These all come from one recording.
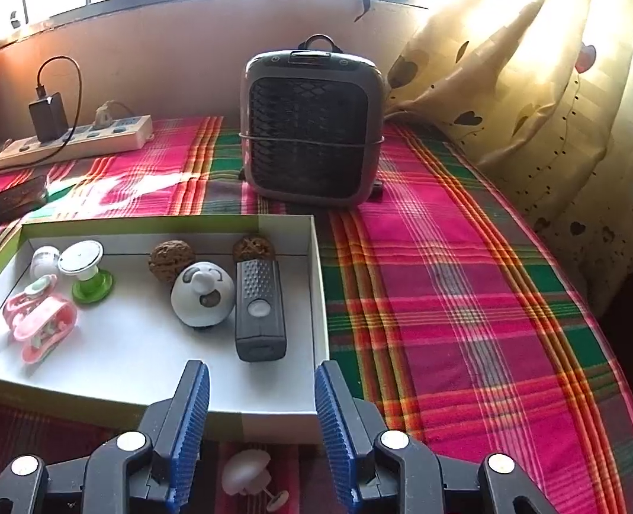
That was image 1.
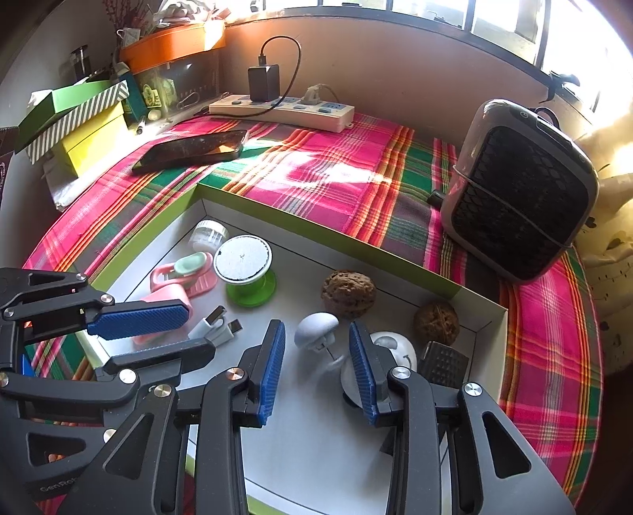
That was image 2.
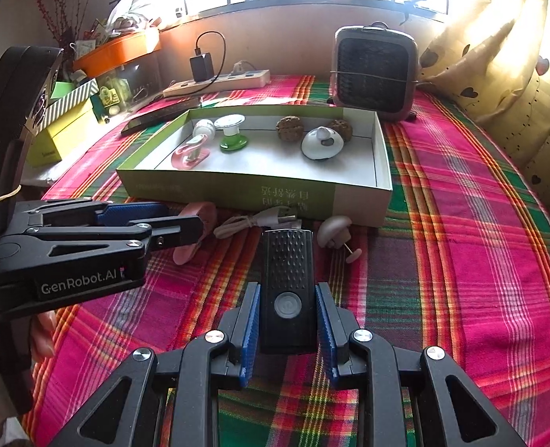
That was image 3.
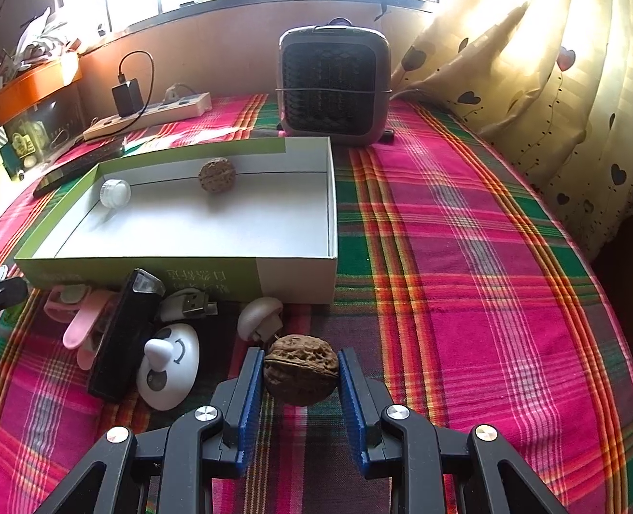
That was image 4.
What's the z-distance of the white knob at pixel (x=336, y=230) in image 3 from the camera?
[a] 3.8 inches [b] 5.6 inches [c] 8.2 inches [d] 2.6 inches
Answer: [b] 5.6 inches
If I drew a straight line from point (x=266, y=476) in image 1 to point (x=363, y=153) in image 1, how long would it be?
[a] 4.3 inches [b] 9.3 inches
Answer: [b] 9.3 inches
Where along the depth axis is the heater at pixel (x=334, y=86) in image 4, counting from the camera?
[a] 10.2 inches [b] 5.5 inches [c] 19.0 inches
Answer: [a] 10.2 inches
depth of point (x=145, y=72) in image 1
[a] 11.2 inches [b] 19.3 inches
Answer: [b] 19.3 inches
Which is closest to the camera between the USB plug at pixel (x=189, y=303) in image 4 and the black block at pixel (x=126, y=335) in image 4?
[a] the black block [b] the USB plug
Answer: [a] the black block
